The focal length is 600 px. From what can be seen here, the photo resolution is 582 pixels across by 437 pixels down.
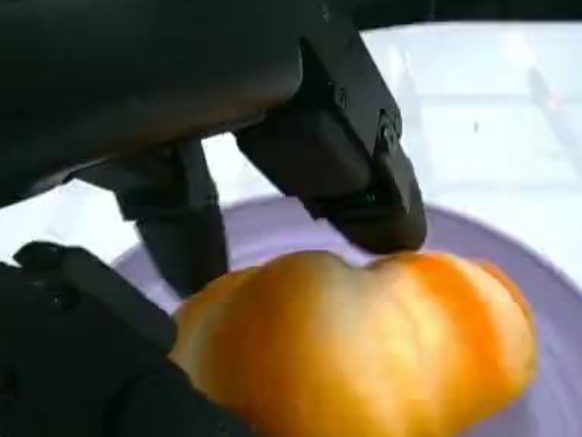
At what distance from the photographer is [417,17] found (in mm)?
624

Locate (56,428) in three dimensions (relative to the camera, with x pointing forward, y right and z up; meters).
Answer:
(0.084, -0.033, -0.030)

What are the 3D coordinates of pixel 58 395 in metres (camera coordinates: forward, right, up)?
(0.085, -0.033, -0.025)

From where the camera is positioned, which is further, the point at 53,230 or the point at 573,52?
the point at 573,52

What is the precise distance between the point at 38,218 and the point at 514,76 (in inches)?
12.12

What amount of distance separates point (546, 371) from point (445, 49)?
28.7 centimetres

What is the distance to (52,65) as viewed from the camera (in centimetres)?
6.1

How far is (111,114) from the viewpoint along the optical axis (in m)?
0.07

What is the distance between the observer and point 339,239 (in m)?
0.26

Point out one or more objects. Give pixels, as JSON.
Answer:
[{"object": "bread", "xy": [359, 353]}]

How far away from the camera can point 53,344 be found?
0.09 metres

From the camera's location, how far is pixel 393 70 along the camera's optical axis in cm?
40.7

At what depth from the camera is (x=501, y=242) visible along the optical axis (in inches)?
9.20

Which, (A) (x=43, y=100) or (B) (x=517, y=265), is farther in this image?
(B) (x=517, y=265)

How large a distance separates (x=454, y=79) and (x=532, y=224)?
0.15 m

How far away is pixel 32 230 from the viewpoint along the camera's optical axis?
0.29 m

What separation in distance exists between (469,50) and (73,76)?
0.41 meters

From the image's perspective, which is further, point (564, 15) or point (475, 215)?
point (564, 15)
